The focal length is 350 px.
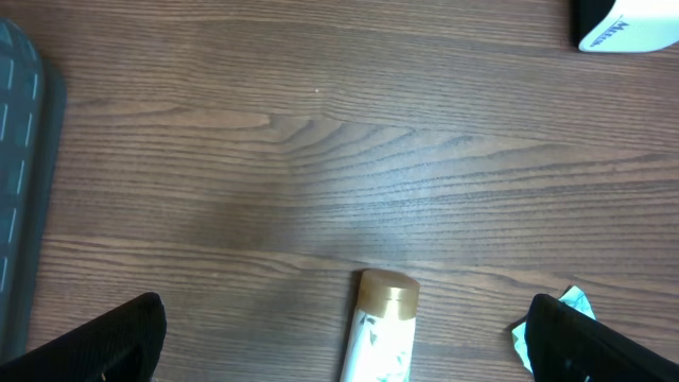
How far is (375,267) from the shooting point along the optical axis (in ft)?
1.006

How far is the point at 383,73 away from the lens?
317mm

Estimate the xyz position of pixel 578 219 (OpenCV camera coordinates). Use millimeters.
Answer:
(220, 25, 316)

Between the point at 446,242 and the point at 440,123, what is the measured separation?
0.108 metres

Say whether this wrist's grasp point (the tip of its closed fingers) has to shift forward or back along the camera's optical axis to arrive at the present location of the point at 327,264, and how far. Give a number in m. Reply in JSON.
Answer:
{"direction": "forward", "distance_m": 0.210}

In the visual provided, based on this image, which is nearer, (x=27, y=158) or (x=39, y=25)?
(x=27, y=158)

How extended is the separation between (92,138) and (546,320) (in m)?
0.359

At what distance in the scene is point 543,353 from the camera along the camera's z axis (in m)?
0.082

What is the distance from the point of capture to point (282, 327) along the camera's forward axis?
300 millimetres

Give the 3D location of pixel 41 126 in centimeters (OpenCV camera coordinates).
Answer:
(-24.2, -5.3, 27.6)

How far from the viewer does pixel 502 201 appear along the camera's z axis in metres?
0.314

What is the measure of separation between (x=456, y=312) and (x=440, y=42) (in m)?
0.248

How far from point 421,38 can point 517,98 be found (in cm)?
10.5

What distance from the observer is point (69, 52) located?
0.308 metres

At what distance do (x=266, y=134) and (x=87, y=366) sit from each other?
0.849 feet

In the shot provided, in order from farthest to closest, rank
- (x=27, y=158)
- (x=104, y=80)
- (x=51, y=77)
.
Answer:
1. (x=104, y=80)
2. (x=51, y=77)
3. (x=27, y=158)

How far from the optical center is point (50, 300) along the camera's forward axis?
295 mm

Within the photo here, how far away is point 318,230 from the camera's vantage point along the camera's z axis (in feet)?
1.006

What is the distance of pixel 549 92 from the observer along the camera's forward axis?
322mm

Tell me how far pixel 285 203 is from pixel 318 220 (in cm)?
3.3

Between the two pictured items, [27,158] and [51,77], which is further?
[51,77]

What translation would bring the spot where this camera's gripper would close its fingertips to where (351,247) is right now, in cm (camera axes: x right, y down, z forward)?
(1.0, 1.6, 21.1)

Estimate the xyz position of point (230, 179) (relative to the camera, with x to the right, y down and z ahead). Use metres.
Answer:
(-0.098, -0.011, 0.307)

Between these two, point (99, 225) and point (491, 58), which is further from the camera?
point (491, 58)

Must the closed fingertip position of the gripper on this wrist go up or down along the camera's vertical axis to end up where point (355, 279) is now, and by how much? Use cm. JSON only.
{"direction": "down", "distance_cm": 4.4}

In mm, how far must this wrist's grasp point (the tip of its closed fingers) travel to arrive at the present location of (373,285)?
177

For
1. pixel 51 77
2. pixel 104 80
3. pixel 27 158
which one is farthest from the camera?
pixel 104 80
